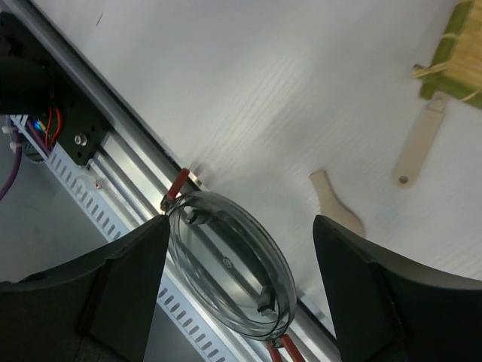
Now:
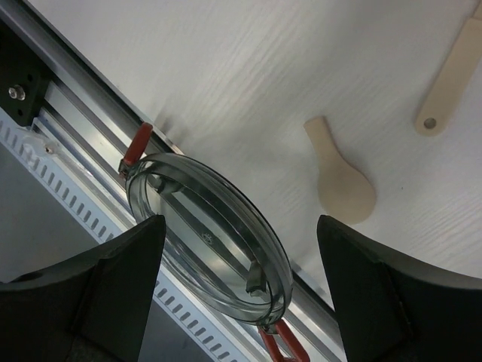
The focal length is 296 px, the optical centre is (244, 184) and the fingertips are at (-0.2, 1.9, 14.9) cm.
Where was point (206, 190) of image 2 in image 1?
[233, 220]
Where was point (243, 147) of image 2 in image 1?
[260, 191]
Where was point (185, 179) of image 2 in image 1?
[216, 210]
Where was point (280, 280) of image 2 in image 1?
[287, 298]
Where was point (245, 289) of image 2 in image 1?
[256, 308]
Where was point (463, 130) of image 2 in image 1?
[428, 185]
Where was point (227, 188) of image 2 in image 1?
[250, 222]
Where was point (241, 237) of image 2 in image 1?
[260, 260]
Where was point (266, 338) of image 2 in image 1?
[273, 353]
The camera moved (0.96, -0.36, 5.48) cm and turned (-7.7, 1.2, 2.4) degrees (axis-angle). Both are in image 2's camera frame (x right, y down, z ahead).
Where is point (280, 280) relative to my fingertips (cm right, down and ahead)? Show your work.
Match in image 1: (287, 298)
Lens distortion: small
Without the rotation = (287, 298) rotated by (7.7, -1.2, -2.4) degrees = (283, 252)
Disparity in y = 252 - 280 = -28 px
Pixels from centre = 252 - 184 = 68 px
Depth = (focal length * move down - pixels from centre * move ahead) / disparity = (296 * (-0.36) - 68 * 5.48) / (-28) = (-106.56 - 372.64) / (-28) = -479.2 / (-28) = 17.1 cm
Right of the camera = (x - centre x) * depth / focal length = (280 - 244) * 17.1 / 296 = 2.1 cm
Down from the camera = (y - centre y) * depth / focal length = (280 - 184) * 17.1 / 296 = 5.5 cm
Offset = (right, down, depth) - fingertips = (2.1, 5.5, 17.1) - (-0.2, 1.9, 14.9) = (2.3, 3.6, 2.2) cm
Between the fingers? no
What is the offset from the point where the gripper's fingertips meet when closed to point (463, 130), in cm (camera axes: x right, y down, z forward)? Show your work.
Match in image 1: (428, 185)
Lens distortion: small
Without the rotation = (428, 185) rotated by (7.7, -1.2, -2.4) degrees = (420, 138)
Disparity in x = 420 - 463 = -43 px
Pixels from centre = 420 - 244 = 176 px
Depth = (focal length * move right - pixels from centre * move ahead) / disparity = (296 * 0.96 - 176 * 5.48) / (-43) = (284.16 - 964.48) / (-43) = -680.32 / (-43) = 15.8 cm
Right of the camera ~ 11.9 cm
Down from the camera ~ -2.9 cm
Offset = (right, down, depth) - fingertips = (11.9, -2.9, 15.8) - (-0.2, 1.9, 14.9) = (12.1, -4.8, 0.9) cm
Between the fingers? no
